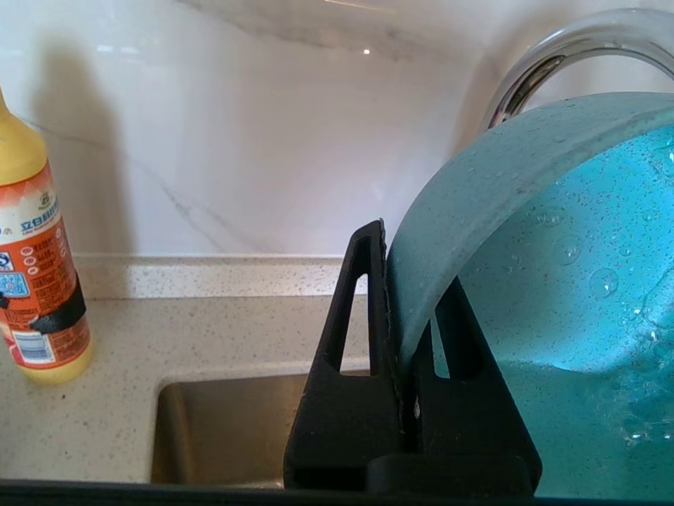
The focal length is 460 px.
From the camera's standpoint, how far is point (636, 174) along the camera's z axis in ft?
0.458

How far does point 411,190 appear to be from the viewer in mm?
497

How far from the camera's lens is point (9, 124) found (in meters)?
0.271

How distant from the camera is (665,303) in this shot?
16.2cm

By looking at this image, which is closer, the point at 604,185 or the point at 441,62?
the point at 604,185

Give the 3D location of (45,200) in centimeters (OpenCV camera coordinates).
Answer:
(-18.9, -3.4, 29.7)

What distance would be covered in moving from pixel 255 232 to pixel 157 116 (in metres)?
0.149

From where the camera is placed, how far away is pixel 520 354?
0.581 feet

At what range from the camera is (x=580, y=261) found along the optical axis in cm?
16.1

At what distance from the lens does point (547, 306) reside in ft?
0.556

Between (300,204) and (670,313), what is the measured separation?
1.185ft

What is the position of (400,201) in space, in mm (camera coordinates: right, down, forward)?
(71, -57, 503)

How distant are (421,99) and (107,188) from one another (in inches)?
12.06

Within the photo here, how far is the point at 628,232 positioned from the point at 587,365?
0.056 metres

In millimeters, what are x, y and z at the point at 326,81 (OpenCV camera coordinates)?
(-9, -152, 407)

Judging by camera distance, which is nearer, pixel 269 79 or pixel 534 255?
pixel 534 255

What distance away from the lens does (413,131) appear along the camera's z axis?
0.454 m

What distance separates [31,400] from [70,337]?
0.059m

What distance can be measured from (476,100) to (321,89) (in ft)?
0.513

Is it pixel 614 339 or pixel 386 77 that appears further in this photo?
pixel 386 77

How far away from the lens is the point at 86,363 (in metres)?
0.396
